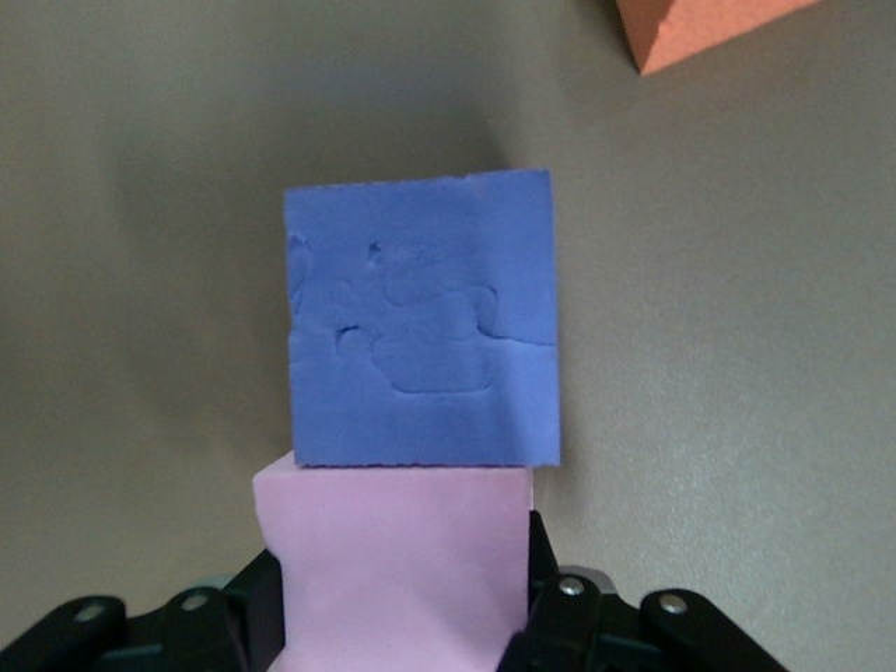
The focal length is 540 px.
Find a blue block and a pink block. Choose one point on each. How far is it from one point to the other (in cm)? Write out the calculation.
Blue block: at (422, 279), depth ≈ 11.1 cm
Pink block: at (406, 560), depth ≈ 11.2 cm
Offset in the image plane ≈ 5.8 cm
Depth offset = 11.2 − 11.1 = 0.1 cm
Distance = √(offset in the image plane² + depth offset²) = √(5.8² + 0.1²) = 5.8 cm
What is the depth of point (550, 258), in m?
0.109
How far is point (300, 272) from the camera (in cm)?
11.5
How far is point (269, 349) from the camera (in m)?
0.182
